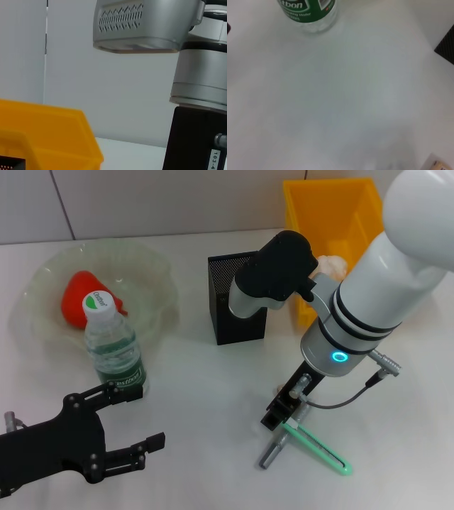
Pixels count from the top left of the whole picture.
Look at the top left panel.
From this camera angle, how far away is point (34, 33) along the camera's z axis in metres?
0.880

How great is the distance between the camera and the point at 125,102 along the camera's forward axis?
884mm

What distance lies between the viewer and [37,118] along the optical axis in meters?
0.569

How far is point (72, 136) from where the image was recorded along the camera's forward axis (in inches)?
21.79

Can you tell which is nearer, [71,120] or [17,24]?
[71,120]

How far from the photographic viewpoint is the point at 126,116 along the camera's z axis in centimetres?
88.7

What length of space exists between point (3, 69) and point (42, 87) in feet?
0.528

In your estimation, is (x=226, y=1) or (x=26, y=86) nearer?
(x=226, y=1)

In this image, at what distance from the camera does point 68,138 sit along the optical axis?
55.6 centimetres

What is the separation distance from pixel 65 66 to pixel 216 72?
652mm

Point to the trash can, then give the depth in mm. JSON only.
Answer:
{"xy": [14, 145], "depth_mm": 434}

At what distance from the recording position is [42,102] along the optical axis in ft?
3.059

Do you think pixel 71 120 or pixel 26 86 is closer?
pixel 71 120

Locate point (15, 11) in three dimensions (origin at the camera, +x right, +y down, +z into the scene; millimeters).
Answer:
(-185, -139, 803)

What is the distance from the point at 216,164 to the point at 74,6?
66.1 cm

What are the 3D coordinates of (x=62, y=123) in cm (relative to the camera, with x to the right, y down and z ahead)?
(-6.7, 5.0, 55.7)

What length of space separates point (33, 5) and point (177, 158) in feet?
2.091

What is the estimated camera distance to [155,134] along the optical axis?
2.864 ft
